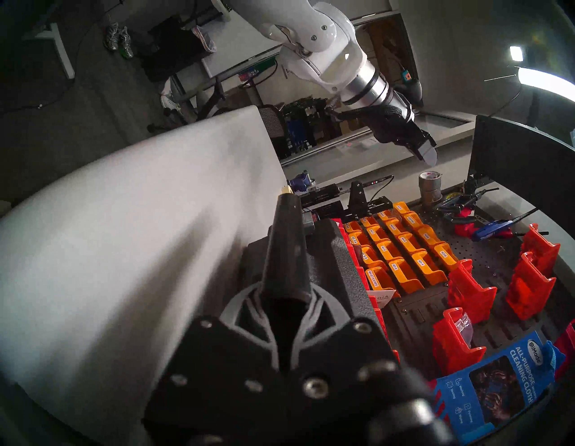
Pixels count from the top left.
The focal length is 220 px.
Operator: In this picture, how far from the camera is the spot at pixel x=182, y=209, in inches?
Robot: About 6.7in
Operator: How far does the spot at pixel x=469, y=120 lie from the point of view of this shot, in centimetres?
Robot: About 141.2cm
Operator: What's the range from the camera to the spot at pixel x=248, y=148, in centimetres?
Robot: About 45.7cm
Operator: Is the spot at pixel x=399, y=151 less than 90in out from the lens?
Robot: Yes
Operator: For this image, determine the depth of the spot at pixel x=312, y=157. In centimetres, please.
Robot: About 220.3cm
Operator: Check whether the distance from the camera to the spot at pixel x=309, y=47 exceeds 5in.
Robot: Yes
